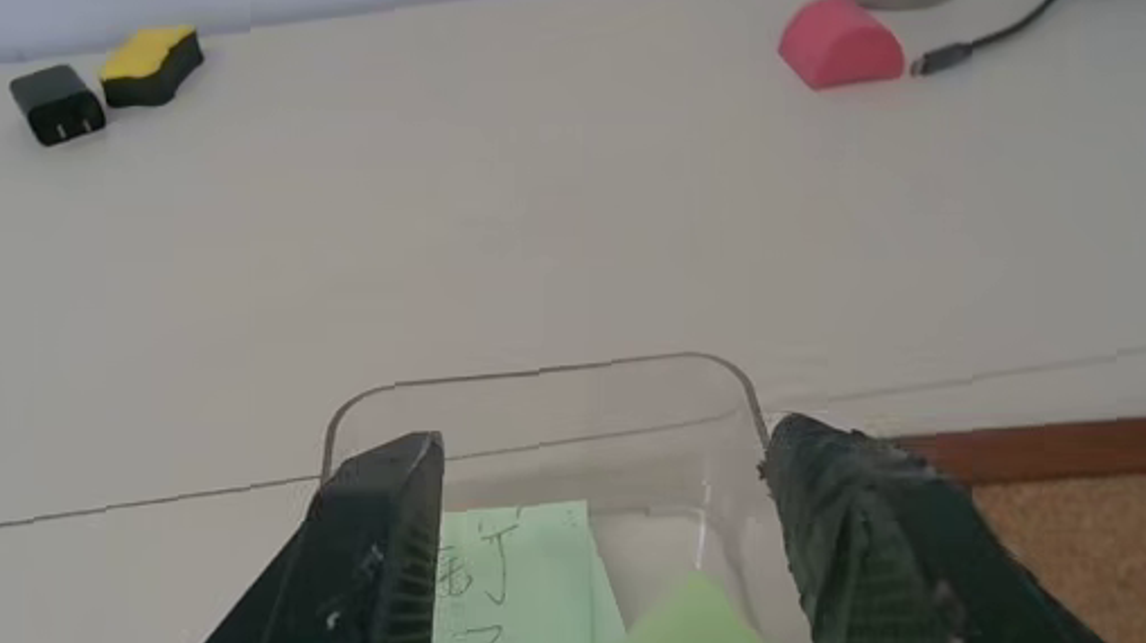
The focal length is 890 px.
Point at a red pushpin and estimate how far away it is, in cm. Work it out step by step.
Position in the image: (838, 43)
Endpoints: (779, 49), (893, 32)
Apparent span = sqrt((893 - 779)^2 + (49 - 32)^2) = 115 px
Actual span: about 5.9 cm
Distance from the camera = focal length * actual span / apparent span = 890 * 5.9 / 115 = 45.7 cm
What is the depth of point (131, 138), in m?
0.50
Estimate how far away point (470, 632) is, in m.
0.22
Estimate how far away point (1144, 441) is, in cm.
24.5
